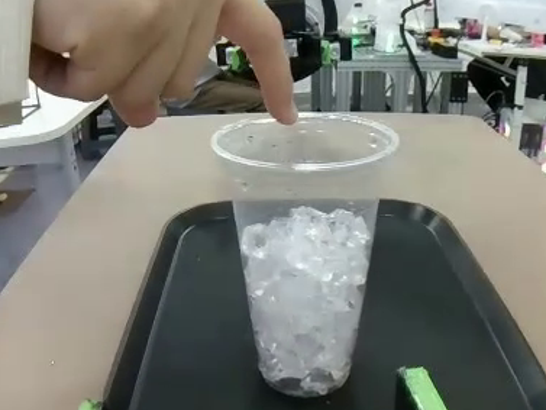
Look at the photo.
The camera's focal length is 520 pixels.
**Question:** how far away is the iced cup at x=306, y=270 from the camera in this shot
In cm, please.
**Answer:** Roughly 24.8 centimetres.

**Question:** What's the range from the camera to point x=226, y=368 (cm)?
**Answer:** I'd estimate 31.3 centimetres.

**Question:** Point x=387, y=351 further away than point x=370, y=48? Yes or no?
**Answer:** no

